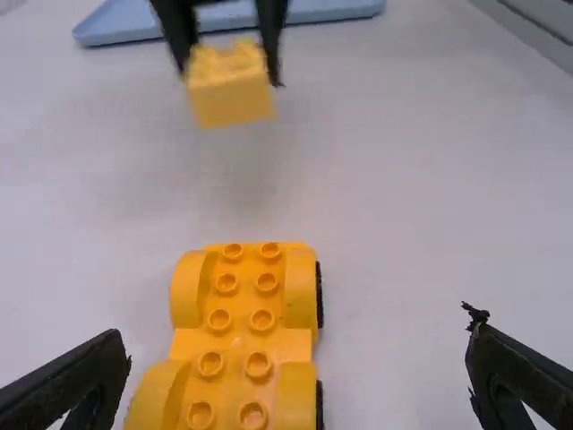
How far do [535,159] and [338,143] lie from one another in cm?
12.3

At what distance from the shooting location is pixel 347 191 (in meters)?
0.208

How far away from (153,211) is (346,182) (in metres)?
0.118

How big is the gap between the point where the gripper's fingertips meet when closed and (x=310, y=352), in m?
0.029

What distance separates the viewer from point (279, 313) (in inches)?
5.18

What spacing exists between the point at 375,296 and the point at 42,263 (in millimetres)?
175

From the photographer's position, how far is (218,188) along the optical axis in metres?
0.219

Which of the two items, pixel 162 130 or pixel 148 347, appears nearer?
pixel 148 347

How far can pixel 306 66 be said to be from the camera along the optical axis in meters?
0.332

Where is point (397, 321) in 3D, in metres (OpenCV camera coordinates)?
(0.045, 0.044, 0.150)

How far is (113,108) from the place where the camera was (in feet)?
0.996

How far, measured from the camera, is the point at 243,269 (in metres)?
0.147

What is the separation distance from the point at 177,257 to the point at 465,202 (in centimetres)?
16.0

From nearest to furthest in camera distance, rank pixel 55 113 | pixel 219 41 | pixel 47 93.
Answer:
pixel 55 113
pixel 47 93
pixel 219 41

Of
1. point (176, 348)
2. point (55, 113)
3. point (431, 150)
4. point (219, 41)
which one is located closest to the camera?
point (176, 348)

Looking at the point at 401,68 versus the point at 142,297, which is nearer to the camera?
the point at 142,297

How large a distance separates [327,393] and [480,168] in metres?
0.163

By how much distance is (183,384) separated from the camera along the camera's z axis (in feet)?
0.366

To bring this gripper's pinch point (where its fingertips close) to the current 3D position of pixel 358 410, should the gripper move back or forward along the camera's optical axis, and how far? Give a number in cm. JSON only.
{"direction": "forward", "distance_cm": 3.2}

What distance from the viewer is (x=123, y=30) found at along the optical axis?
402mm

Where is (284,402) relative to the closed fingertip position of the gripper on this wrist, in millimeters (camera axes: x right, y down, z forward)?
(-3, 19, 6)

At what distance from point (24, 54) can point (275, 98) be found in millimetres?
348

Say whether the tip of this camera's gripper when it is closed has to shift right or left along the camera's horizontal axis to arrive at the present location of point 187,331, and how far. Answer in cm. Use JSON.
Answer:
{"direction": "left", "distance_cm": 4.0}

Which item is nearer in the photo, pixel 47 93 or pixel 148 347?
pixel 148 347

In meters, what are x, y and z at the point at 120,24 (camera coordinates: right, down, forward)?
(-0.227, -0.253, 0.452)

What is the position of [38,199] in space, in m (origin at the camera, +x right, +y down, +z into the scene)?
(-0.166, -0.012, 0.225)

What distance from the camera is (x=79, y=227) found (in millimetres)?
204
